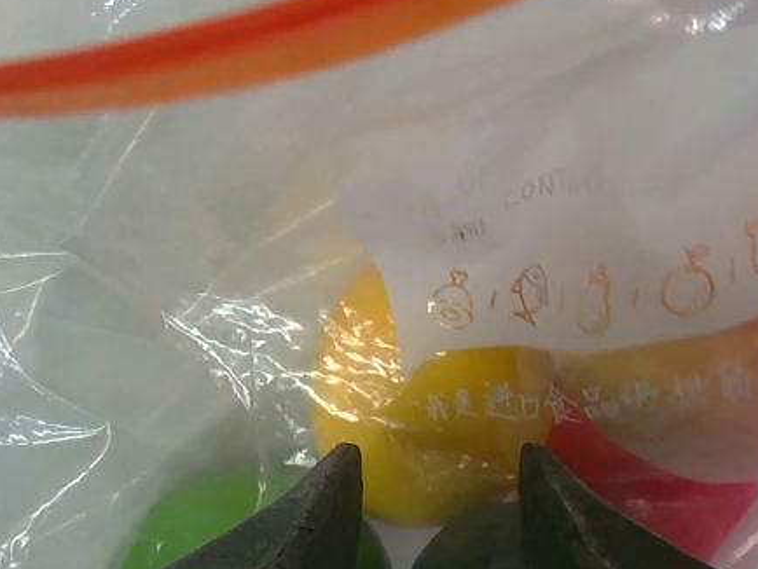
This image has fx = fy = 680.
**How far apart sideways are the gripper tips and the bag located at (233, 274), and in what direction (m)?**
left by 0.057 m

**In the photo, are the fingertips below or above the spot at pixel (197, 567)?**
above

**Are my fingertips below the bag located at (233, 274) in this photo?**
yes

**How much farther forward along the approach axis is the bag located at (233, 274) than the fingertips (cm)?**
6.1 cm

